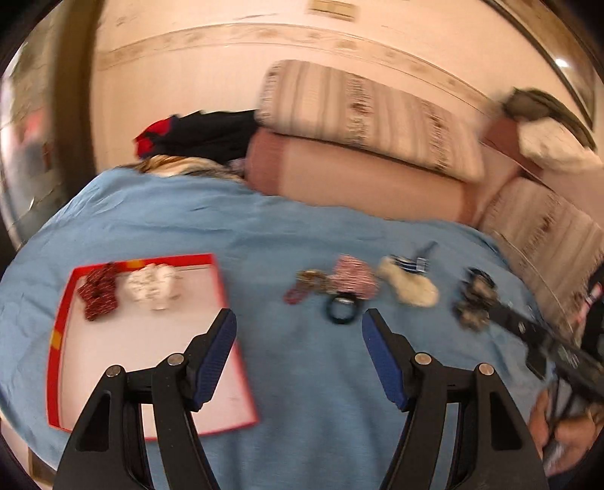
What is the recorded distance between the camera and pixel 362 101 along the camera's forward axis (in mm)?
552

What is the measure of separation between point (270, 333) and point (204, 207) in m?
0.358

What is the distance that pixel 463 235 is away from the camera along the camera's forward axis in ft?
2.093

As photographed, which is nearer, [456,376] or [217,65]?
[456,376]

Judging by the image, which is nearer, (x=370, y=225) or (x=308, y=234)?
(x=308, y=234)

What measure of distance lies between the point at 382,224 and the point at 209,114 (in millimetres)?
695

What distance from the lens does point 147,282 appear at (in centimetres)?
26.4

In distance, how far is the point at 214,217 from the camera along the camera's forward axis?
491 millimetres

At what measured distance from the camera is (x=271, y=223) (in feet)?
1.659

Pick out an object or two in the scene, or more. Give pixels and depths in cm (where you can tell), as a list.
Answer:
- white dotted scrunchie [153, 286]: 25.9 cm
- dark red dotted scrunchie [98, 296]

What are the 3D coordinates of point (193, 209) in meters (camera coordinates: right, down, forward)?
(-0.251, -0.101, 0.500)

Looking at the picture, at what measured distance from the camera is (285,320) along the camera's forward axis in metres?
0.323

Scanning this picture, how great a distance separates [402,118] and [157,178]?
74.1cm

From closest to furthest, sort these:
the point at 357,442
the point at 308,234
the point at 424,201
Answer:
the point at 357,442
the point at 308,234
the point at 424,201

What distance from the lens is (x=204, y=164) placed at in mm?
604

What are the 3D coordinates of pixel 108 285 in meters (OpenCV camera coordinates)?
(-0.279, 0.048, 0.249)

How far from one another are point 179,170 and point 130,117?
58.5cm

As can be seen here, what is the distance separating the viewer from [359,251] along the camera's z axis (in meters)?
0.483
